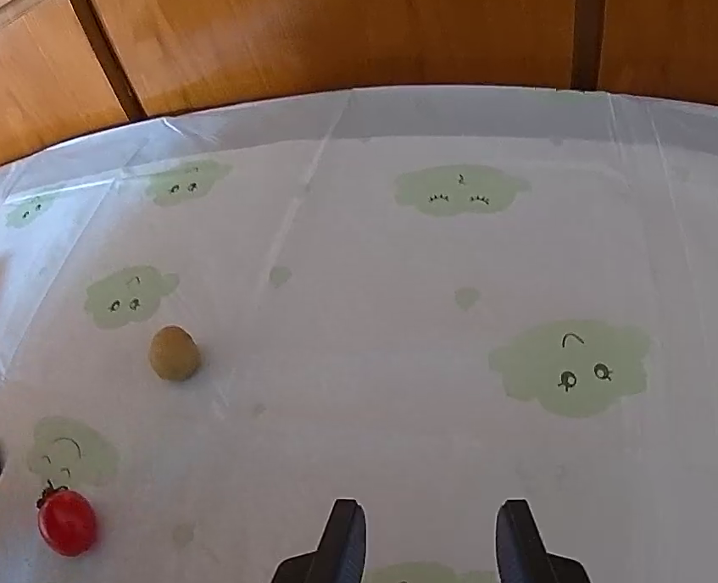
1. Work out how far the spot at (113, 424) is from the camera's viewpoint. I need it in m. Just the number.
0.228
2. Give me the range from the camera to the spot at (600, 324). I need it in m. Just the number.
0.207
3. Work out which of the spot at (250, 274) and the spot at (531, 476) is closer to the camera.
spot at (531, 476)
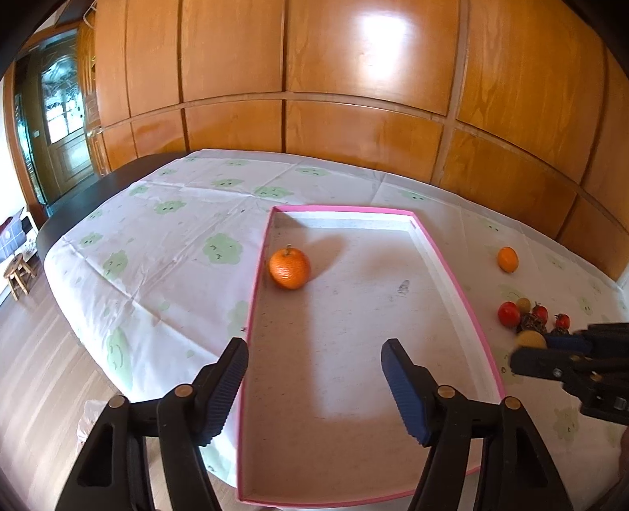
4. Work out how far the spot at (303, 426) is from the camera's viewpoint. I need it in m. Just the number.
0.138
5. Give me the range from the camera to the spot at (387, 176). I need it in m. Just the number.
0.495
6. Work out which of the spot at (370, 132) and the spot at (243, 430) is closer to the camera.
spot at (243, 430)
